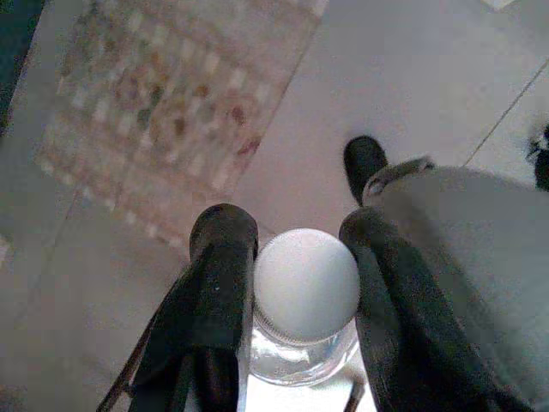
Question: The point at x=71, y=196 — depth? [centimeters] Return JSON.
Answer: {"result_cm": 71.1}

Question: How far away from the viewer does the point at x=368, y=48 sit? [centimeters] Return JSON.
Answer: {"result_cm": 56.5}

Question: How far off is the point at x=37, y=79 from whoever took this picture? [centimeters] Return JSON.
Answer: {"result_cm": 66.7}

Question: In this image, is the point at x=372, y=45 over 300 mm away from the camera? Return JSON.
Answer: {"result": true}

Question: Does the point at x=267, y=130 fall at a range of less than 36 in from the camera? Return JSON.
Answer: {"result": true}

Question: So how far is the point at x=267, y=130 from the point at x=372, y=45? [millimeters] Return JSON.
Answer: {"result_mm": 221}

